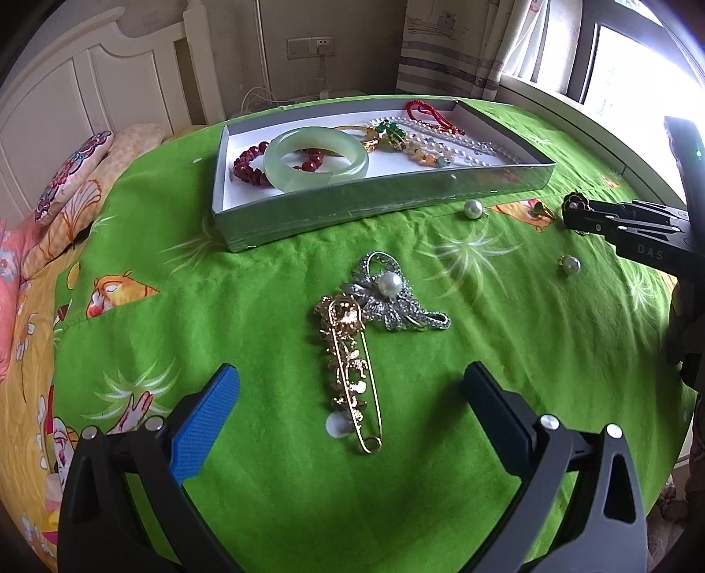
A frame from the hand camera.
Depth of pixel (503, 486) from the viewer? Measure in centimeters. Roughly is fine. 8
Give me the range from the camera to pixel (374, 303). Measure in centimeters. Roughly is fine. 13
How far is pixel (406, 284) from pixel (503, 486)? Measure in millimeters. 110
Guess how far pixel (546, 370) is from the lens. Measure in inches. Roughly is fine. 4
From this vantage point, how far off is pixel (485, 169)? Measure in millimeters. 164
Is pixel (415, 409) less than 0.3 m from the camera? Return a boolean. True
